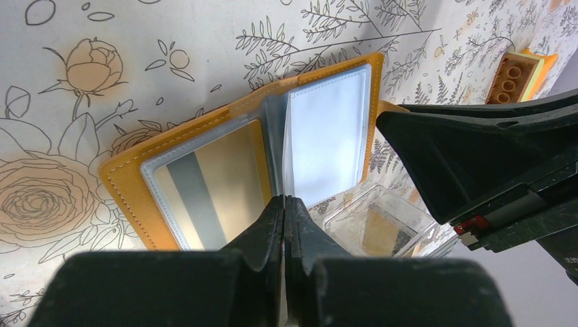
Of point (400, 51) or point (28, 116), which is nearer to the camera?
point (28, 116)

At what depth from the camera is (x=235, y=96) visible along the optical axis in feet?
0.460

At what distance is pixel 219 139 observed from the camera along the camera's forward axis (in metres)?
0.139

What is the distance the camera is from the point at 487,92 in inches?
13.56

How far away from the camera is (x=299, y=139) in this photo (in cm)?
16.9

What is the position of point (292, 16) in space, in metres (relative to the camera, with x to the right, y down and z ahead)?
(0.001, -0.071, 0.137)

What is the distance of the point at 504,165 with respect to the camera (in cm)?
14.8

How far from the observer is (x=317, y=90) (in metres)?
0.158

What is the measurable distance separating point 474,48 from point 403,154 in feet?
0.516

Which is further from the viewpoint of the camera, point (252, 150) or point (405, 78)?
point (405, 78)

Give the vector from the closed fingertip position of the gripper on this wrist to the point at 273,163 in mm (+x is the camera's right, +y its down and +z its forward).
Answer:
(-7, -20, 19)

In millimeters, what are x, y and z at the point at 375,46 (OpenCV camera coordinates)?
(54, -75, 183)

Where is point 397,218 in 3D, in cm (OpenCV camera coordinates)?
(10.2, 5.0, 28.1)

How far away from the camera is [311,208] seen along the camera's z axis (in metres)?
0.236

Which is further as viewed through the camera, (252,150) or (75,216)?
(252,150)

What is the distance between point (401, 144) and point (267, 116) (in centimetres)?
9.4

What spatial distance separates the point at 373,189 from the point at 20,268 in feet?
0.829

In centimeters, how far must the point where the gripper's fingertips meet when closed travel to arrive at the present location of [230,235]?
4.8

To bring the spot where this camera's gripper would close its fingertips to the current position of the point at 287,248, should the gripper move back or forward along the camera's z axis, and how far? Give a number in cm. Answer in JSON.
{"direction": "back", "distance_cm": 6.7}

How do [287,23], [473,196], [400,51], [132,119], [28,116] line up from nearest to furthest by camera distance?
[28,116]
[132,119]
[287,23]
[473,196]
[400,51]

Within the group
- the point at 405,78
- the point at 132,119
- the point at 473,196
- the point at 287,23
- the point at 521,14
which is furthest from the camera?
the point at 521,14

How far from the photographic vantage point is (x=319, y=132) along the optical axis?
17.4 cm

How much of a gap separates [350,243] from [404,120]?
17.4cm

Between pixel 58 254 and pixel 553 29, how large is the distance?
1.774 feet

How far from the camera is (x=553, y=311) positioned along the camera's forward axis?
62.0 cm

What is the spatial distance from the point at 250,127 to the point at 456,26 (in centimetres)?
19.4

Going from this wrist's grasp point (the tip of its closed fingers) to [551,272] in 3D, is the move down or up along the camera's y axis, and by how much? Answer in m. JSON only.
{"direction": "down", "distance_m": 0.202}
